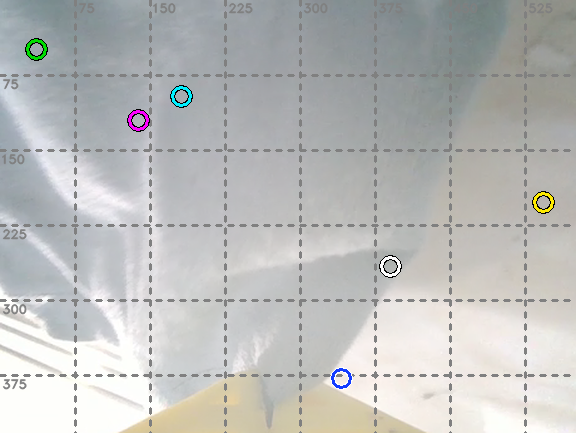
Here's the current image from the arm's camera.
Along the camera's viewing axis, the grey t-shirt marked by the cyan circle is 8cm out.
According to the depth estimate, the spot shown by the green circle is 8cm from the camera.
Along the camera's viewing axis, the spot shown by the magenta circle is 9cm out.
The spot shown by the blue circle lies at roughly 14cm from the camera.
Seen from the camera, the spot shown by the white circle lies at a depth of 9cm.
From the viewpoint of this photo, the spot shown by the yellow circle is 8cm away.
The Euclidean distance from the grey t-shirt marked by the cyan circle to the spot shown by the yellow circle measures 6cm.
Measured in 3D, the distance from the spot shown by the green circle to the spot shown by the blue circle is 11cm.
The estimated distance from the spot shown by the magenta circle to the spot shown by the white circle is 5cm.
